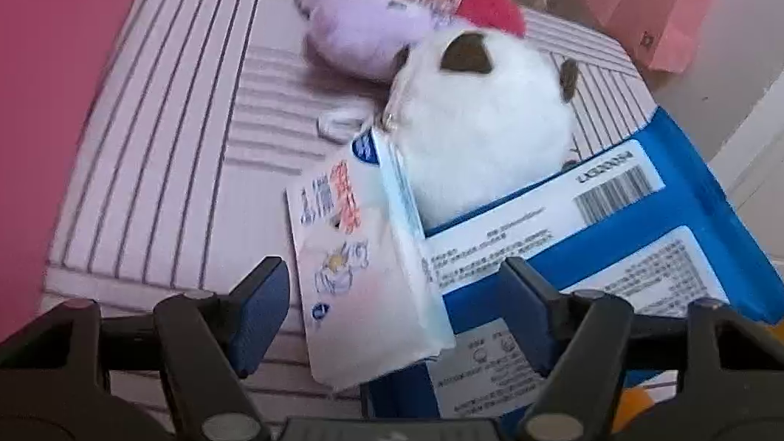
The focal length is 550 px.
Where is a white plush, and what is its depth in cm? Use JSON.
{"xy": [475, 139], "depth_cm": 18.2}
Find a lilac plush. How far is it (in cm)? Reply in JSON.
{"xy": [359, 29], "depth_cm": 22.8}
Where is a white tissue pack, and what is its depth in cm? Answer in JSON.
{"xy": [372, 302], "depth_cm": 15.1}
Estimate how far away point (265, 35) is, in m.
0.270
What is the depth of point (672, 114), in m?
0.800
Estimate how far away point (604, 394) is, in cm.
6.3
